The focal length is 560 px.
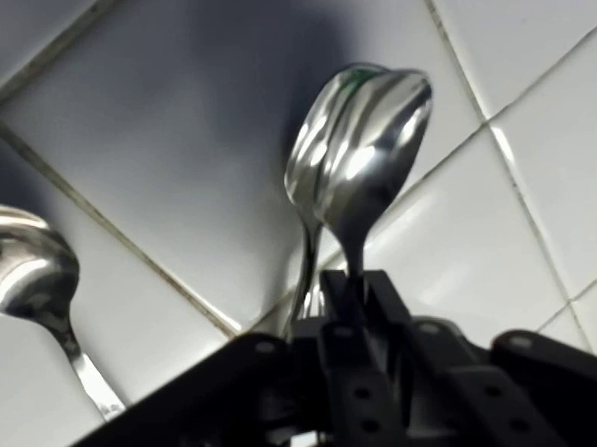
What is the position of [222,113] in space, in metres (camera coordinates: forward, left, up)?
(0.155, 0.021, 0.031)

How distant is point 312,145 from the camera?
0.497ft

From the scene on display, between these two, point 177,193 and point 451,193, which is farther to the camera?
point 451,193

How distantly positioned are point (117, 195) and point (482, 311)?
6.38 inches

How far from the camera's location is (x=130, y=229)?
158mm

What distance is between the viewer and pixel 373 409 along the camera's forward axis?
0.308ft

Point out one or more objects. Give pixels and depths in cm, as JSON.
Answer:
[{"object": "held spoon", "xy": [375, 150], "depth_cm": 15.1}, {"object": "resting spoon", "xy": [307, 150], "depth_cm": 15.2}]

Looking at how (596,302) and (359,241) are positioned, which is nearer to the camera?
(359,241)

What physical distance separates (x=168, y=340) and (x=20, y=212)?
70 millimetres

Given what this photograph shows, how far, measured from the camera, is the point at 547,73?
0.200 meters

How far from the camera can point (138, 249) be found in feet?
0.530

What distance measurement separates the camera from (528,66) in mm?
196

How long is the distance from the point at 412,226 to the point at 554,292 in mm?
93

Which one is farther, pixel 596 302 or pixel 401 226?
pixel 596 302

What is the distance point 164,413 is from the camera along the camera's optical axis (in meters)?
0.096

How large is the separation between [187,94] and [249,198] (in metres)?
0.037

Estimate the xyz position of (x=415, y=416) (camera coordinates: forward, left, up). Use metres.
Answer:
(0.121, -0.025, -0.041)

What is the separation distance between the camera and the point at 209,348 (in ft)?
0.619
